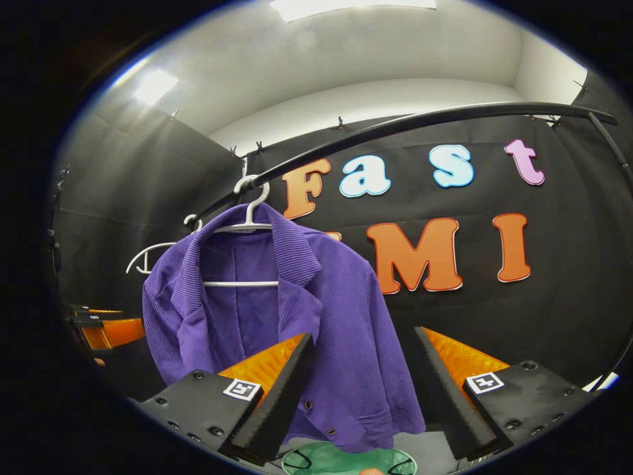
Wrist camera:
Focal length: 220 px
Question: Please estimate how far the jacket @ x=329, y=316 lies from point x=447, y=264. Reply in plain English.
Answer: My estimate is 0.582 metres.

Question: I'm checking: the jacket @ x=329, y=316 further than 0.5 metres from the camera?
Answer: Nope.

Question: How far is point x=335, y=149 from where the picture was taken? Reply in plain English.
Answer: The camera is 0.257 metres from point x=335, y=149.

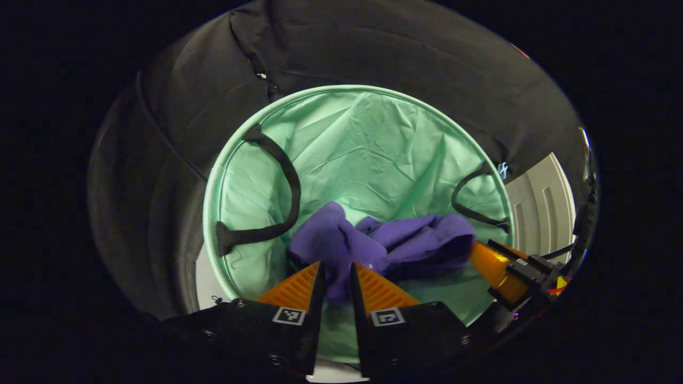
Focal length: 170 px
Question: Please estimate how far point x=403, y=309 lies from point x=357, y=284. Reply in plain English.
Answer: My estimate is 0.045 metres.

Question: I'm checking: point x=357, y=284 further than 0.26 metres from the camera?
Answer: Nope.

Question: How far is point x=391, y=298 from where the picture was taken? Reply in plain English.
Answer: The camera is 0.086 metres from point x=391, y=298.

